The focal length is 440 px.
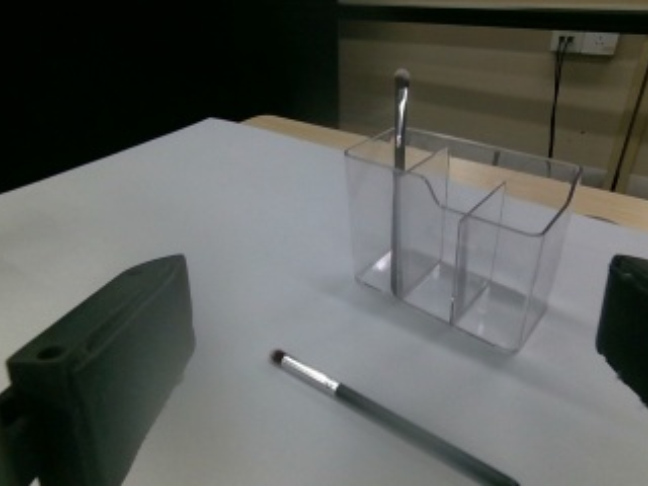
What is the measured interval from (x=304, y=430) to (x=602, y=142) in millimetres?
1450

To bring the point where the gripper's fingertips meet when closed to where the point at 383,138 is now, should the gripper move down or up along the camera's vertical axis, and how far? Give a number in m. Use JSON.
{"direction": "up", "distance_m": 0.078}

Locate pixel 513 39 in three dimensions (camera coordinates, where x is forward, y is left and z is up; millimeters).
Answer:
(1313, -586, 630)

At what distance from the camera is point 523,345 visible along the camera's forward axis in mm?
260

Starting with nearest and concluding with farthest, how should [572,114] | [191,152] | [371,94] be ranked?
[191,152] < [572,114] < [371,94]

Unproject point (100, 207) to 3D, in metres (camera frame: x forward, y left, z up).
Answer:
(0.467, 0.228, 0.036)

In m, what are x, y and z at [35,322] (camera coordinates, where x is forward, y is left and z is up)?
(0.325, 0.203, -0.057)

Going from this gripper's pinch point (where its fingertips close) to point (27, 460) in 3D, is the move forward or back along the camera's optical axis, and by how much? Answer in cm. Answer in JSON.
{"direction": "back", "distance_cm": 5.1}

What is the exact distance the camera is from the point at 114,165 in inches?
22.16

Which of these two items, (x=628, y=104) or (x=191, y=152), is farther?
(x=628, y=104)

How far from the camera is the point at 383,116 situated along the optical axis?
5.735 feet

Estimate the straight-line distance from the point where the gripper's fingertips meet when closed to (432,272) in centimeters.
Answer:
16.3

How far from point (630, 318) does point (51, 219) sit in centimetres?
49.9

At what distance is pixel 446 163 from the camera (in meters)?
0.284

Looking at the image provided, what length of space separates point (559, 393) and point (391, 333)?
0.333ft

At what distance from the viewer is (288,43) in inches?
48.66

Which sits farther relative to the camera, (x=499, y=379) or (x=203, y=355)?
(x=203, y=355)

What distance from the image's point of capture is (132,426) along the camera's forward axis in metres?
0.072

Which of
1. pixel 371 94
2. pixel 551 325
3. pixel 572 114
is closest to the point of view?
pixel 551 325

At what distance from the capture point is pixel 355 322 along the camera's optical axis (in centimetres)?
29.2

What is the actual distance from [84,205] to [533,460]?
0.464 metres

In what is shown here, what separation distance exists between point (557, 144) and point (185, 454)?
4.918 feet

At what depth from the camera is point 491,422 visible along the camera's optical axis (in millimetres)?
222

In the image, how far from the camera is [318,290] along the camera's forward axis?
32.3 cm

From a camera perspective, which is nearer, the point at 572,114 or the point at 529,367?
the point at 529,367

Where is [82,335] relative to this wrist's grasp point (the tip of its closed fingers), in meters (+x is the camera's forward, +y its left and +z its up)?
(-0.047, 0.051, -0.007)

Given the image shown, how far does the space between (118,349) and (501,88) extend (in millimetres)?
1564
